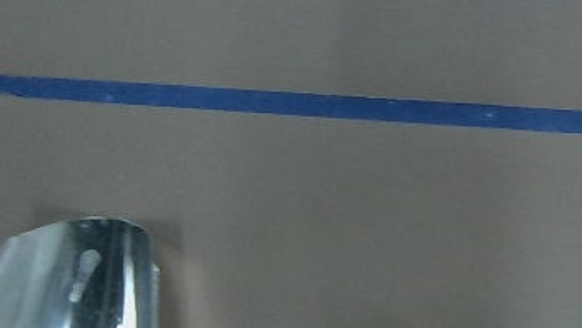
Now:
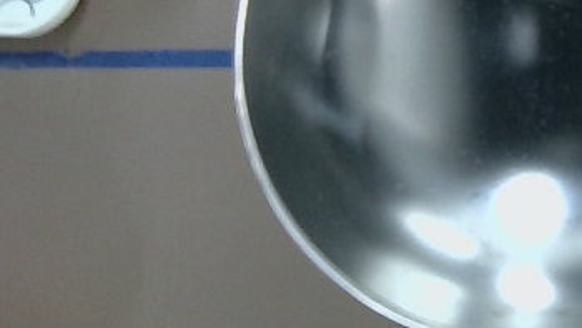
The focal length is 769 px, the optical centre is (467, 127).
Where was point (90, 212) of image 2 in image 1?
out of view
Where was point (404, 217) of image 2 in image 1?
out of view
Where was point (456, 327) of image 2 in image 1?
out of view
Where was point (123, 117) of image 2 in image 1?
out of view
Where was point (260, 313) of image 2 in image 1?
out of view
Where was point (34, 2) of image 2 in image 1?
out of view
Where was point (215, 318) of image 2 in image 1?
out of view
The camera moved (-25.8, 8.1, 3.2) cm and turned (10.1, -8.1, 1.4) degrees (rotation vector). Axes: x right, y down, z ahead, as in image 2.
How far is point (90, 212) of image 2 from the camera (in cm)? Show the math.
Same point in image 1: out of view, so can't triangulate
Estimated depth ≈ 39.2 cm
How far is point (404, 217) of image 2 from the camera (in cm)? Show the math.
Same point in image 1: out of view, so can't triangulate
Estimated depth ≈ 16.9 cm
